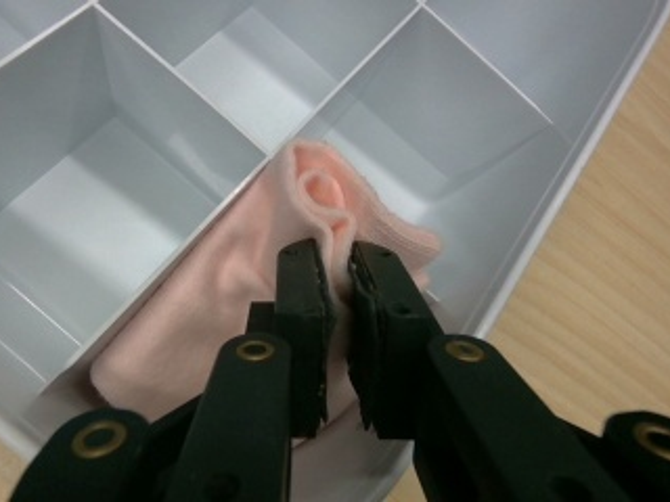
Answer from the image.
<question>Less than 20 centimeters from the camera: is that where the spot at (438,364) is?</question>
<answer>yes</answer>
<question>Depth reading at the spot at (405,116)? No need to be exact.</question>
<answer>That's 19 centimeters.</answer>
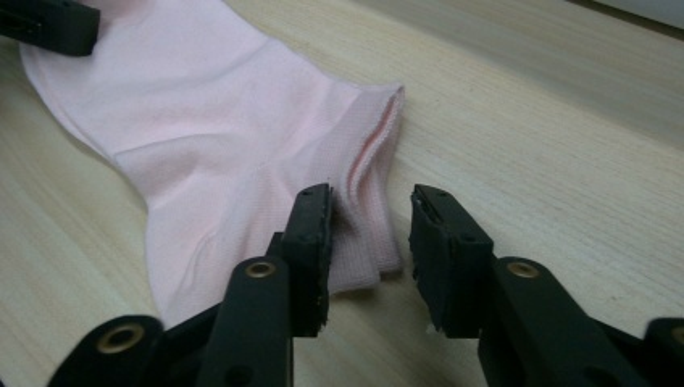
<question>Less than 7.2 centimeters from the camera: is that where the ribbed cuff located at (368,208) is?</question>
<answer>no</answer>
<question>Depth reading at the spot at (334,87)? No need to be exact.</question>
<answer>That's 12 centimeters.</answer>
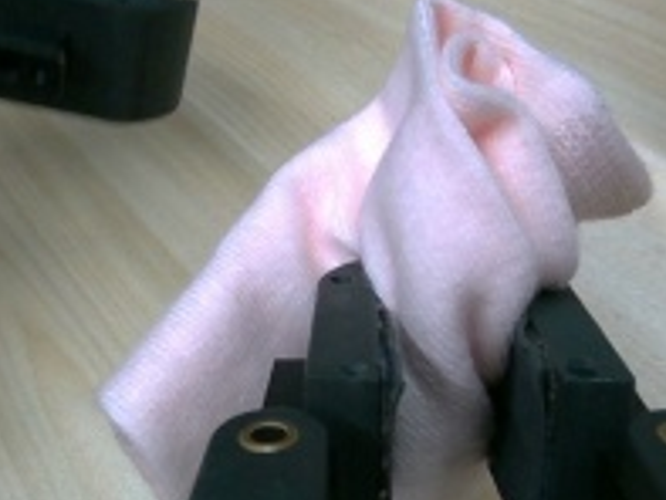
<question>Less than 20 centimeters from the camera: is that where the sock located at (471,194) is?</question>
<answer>yes</answer>
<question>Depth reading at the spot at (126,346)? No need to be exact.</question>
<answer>That's 17 centimeters.</answer>
